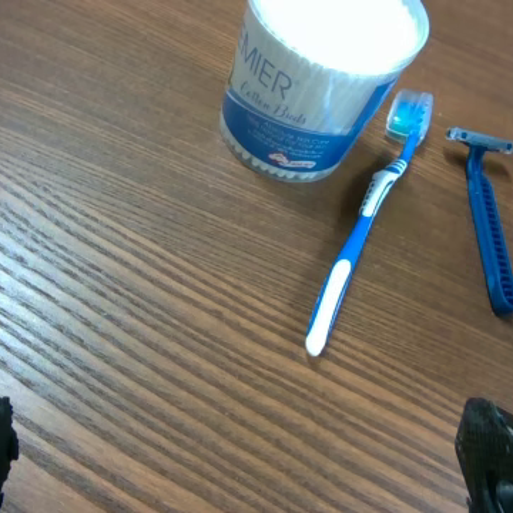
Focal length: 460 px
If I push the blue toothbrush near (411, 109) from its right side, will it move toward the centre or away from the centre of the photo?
toward the centre
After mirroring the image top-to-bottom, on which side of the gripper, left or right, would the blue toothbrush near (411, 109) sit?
right
